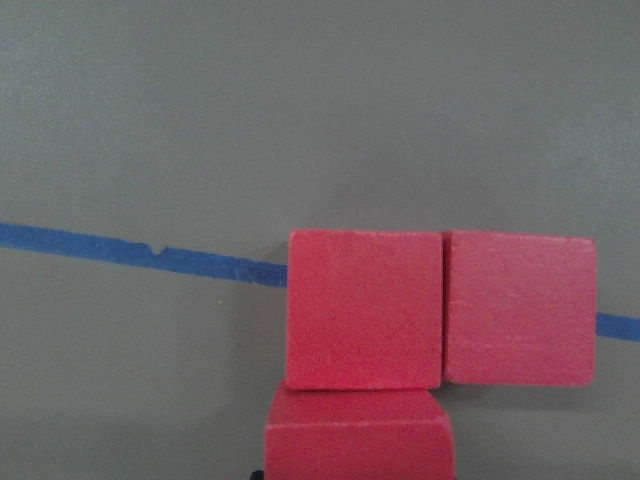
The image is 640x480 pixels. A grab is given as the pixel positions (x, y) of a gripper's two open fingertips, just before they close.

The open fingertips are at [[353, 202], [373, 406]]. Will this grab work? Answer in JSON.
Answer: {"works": true}

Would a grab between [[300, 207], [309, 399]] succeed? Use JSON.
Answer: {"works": false, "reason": "off_balance"}

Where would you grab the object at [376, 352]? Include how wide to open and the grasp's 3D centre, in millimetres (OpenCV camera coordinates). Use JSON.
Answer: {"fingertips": [[421, 208], [423, 396]], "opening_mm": 74, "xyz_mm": [40, 24, 183]}

